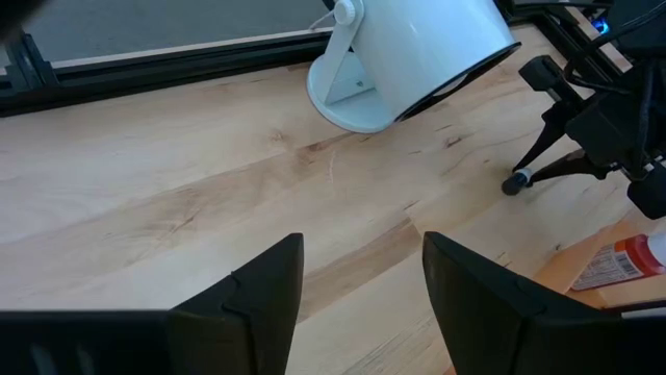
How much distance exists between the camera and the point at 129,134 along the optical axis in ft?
0.86

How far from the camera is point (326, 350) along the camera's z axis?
23.8 centimetres

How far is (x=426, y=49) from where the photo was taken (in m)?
0.23

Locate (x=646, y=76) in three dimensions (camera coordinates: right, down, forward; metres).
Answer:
(0.241, -0.089, 0.258)

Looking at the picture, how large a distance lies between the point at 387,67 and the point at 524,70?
173 millimetres

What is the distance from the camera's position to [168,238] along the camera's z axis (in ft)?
0.78

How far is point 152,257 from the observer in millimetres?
229

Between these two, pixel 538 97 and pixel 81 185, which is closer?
pixel 81 185

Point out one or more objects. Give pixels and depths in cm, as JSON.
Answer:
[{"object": "white cylinder", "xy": [417, 52], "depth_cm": 23.1}]

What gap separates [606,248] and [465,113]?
20.4cm

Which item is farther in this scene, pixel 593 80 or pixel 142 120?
pixel 593 80

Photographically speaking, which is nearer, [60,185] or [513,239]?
[60,185]

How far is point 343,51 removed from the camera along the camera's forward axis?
267 mm

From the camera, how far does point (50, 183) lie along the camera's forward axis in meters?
0.23

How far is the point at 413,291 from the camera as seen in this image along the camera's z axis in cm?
28.2

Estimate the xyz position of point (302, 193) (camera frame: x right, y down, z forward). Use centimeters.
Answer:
(-2.8, 0.2, 28.9)

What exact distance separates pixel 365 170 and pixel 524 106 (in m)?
0.29

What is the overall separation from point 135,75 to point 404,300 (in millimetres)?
283
